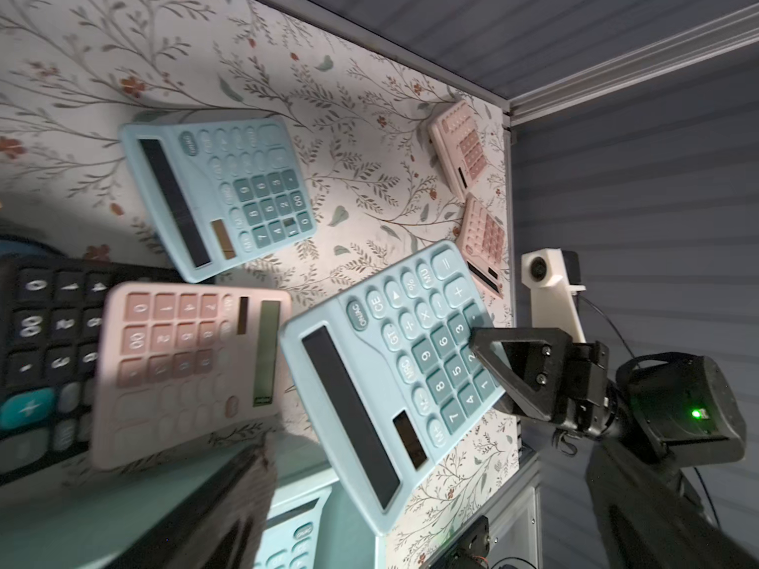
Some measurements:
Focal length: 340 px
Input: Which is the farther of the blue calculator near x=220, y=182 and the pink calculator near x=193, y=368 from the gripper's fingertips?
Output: the blue calculator
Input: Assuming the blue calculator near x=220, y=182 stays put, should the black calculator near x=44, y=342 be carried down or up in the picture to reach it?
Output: up
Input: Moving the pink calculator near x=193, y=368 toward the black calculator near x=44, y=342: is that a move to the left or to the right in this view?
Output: left
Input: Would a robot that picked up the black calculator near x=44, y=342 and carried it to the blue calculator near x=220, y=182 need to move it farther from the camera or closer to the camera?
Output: farther
